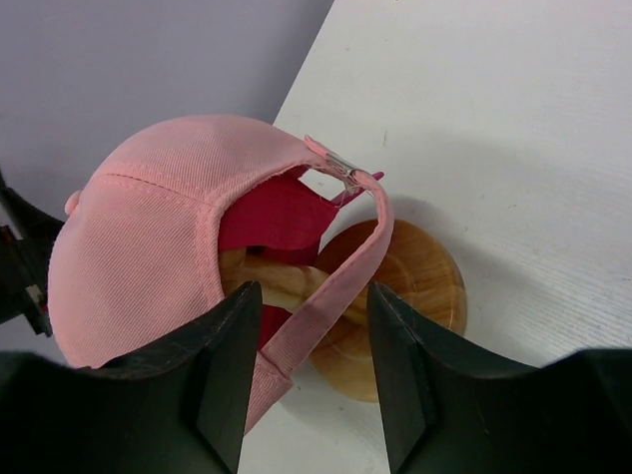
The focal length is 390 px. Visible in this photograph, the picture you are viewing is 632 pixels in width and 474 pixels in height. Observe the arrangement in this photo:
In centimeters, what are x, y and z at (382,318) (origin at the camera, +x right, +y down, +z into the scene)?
(1.9, 2.3, 11.2)

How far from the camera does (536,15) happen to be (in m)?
0.325

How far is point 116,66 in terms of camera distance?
0.434 m

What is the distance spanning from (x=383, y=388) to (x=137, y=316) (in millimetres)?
108

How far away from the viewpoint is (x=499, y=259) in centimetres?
29.1

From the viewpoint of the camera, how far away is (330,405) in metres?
0.350

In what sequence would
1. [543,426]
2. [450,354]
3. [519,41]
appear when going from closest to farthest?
[543,426] < [450,354] < [519,41]

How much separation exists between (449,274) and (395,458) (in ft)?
0.709

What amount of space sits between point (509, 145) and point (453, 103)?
7.2 centimetres

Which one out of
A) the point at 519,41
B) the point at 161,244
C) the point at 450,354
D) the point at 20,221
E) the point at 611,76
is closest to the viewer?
the point at 450,354

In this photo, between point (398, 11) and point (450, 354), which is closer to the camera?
point (450, 354)

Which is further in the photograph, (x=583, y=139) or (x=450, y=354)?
(x=583, y=139)

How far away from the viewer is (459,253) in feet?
1.023

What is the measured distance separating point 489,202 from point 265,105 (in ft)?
1.215

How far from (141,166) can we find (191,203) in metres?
0.028

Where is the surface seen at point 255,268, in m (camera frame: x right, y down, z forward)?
(-0.031, 0.016, 0.199)

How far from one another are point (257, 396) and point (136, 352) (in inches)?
3.69

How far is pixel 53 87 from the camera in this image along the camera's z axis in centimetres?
40.6

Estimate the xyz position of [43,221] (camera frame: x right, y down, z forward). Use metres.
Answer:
(-0.217, -0.013, 0.308)

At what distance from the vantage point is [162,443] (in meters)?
0.060

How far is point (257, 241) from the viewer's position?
0.587 ft

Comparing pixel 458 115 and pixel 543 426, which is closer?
pixel 543 426

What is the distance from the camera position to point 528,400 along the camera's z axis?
4.2cm
